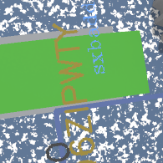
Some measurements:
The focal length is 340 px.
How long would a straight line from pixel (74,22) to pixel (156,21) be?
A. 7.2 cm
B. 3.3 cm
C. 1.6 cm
B
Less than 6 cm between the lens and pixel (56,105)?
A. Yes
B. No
B
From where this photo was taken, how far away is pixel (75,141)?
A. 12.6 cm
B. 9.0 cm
A
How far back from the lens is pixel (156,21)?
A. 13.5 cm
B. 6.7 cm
A
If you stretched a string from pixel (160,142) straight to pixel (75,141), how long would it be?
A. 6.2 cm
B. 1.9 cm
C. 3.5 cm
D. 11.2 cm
C
